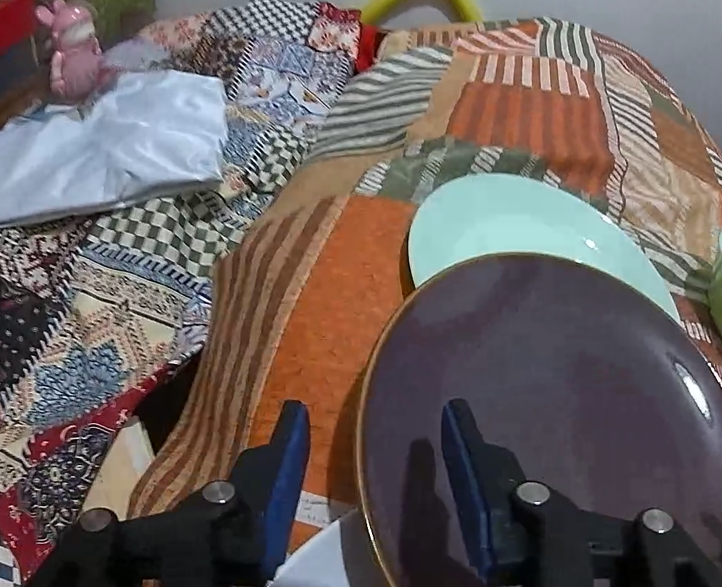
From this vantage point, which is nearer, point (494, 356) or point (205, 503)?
point (205, 503)

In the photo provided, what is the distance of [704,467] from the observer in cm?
13.4

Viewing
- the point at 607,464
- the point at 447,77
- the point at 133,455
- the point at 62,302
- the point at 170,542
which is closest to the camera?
the point at 170,542

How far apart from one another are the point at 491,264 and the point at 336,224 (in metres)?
0.102

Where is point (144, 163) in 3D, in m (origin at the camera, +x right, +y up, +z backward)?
(-0.236, 0.142, -0.405)

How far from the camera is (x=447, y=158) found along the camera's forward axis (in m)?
0.303

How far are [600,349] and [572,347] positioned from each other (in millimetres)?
17

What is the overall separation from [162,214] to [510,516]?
1.422ft

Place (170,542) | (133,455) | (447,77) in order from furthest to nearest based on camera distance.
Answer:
(447,77) → (133,455) → (170,542)

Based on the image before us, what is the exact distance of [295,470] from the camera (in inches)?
3.68

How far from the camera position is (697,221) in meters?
0.356

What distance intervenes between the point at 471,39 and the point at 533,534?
2.061ft

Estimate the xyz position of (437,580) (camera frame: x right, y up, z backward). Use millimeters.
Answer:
(20, -77, -94)

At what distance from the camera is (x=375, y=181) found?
0.915 ft

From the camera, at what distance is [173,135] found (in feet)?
1.492

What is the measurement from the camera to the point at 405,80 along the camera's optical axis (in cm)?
47.3

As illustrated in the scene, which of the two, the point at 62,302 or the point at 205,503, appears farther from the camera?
the point at 62,302

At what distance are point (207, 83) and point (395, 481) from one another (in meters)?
0.686

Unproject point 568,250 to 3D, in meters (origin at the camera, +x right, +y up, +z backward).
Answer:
(0.137, 0.029, -0.257)

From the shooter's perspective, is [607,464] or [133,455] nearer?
[607,464]

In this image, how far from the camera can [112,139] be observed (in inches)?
17.44

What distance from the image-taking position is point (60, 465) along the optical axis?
8.38 inches

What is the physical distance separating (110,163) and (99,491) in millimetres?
351
